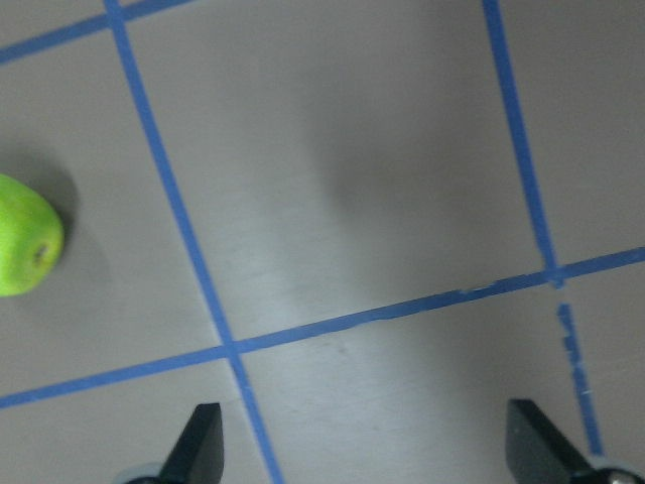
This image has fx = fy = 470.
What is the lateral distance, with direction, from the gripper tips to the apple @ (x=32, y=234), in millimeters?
left 202 mm

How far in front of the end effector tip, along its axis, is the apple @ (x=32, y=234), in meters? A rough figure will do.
0.14 m

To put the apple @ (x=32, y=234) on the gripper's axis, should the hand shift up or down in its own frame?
up

